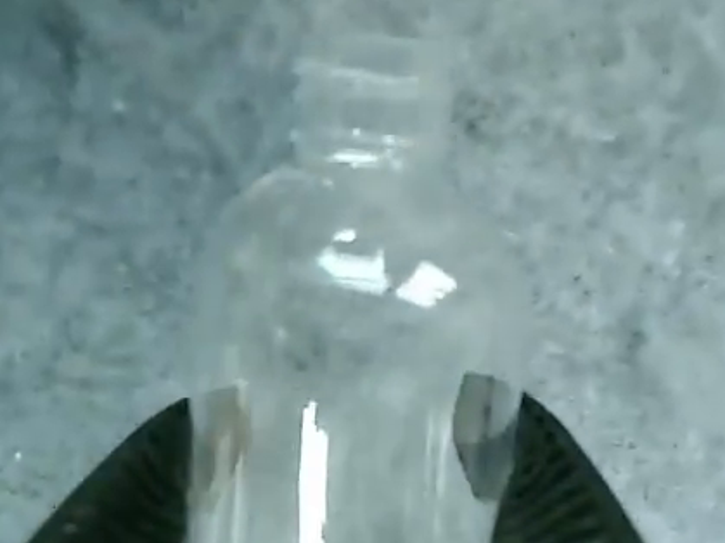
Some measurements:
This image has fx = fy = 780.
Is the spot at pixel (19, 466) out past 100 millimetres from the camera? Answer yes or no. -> Yes.
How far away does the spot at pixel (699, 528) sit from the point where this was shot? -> The spot at pixel (699, 528) sits about 174 millimetres away.
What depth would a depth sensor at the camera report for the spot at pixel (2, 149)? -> 148 millimetres.
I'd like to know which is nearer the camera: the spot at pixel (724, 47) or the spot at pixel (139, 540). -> It's the spot at pixel (139, 540).
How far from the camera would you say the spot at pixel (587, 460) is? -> It's roughly 106 millimetres from the lens.
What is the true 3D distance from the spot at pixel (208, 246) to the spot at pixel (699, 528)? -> I'd say 124 millimetres.
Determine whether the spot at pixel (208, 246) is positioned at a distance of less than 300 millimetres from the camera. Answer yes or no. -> Yes.
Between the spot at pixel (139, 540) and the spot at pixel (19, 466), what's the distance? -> Just about 80 millimetres.
